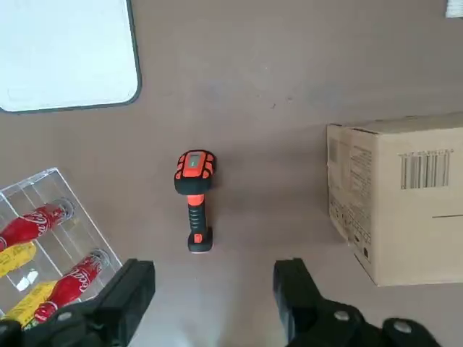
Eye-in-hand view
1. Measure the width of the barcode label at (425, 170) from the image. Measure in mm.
approximately 52 mm
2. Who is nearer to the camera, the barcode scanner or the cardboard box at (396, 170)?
the cardboard box
